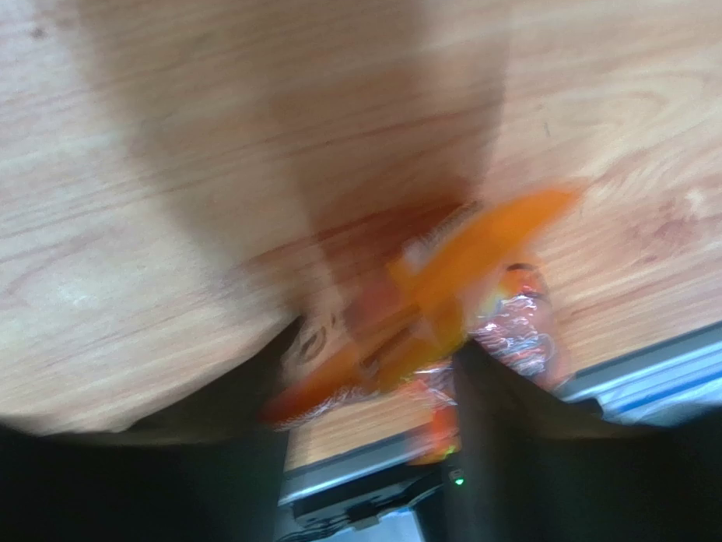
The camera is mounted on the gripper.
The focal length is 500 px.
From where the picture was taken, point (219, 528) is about 7.5 centimetres away.
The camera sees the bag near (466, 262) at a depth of 10.0 centimetres.
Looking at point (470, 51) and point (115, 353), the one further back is point (115, 353).
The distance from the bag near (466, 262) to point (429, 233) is 3.9 centimetres.
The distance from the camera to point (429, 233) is 13.8 centimetres.
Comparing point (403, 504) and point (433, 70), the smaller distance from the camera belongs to point (433, 70).
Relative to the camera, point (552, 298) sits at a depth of 19.0 centimetres.
